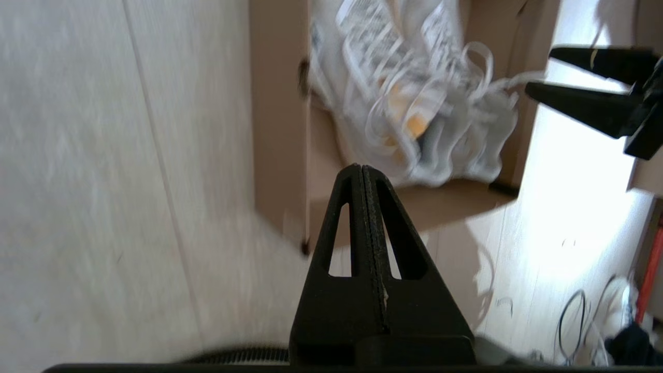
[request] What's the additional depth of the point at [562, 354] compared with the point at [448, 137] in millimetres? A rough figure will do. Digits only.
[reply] 684
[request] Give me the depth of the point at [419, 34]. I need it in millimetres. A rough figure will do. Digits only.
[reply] 368
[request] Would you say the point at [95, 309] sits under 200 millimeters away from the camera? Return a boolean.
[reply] false
